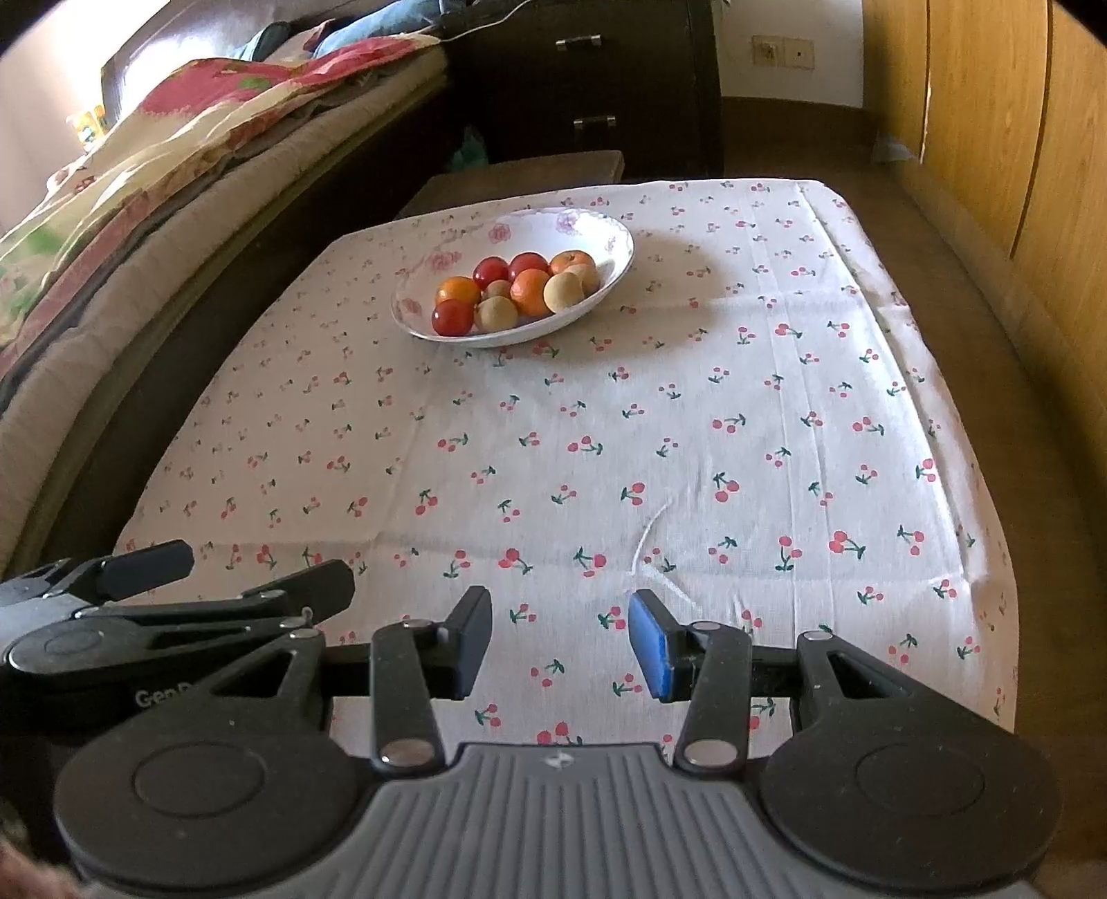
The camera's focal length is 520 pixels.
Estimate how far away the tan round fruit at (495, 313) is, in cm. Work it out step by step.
Actual size ~ 2.8 cm
Edge pixels: (475, 317), (516, 309)
Apparent size = sqrt((516 - 475)**2 + (317 - 309)**2) = 42 px
Distance = focal length * actual size / apparent size = 520 * 2.8 / 42 = 34.7 cm
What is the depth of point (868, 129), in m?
1.00
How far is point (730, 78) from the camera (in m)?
1.05
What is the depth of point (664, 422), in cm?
28.6
